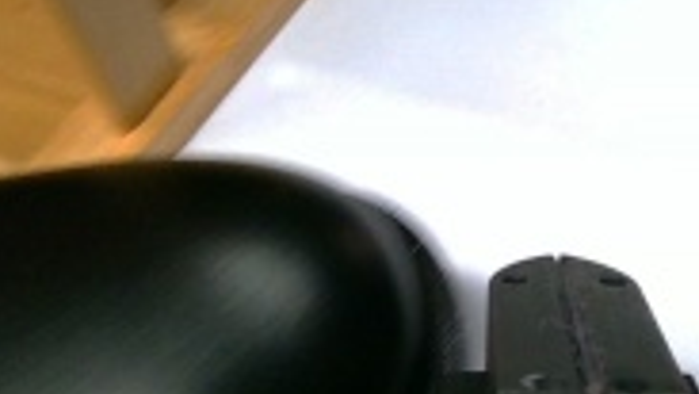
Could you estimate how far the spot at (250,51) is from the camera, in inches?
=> It's 8.0 in away.
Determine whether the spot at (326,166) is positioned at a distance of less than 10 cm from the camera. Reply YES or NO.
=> NO
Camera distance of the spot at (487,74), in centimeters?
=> Somewhere near 19.3 cm.
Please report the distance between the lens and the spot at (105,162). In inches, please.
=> The depth is 6.4 in.
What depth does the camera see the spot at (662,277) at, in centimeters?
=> I'd estimate 15.4 cm.
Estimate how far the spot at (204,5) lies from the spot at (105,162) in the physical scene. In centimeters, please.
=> Somewhere around 5.9 cm.
